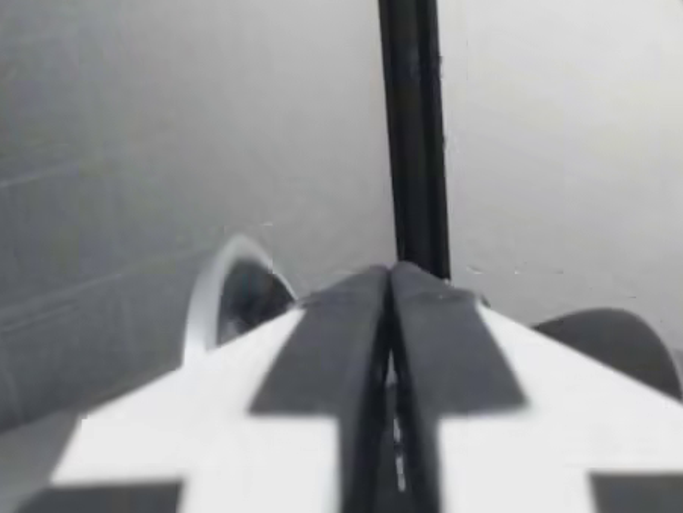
[INFO] point column 561, row 383 observed depth: 7 centimeters
[INFO] point column 561, row 383 ↔ point column 79, row 330 distance: 32 centimeters
[INFO] which nearer point column 355, row 309 vs point column 559, row 9: point column 355, row 309
[INFO] depth to point column 538, row 41: 46 centimeters
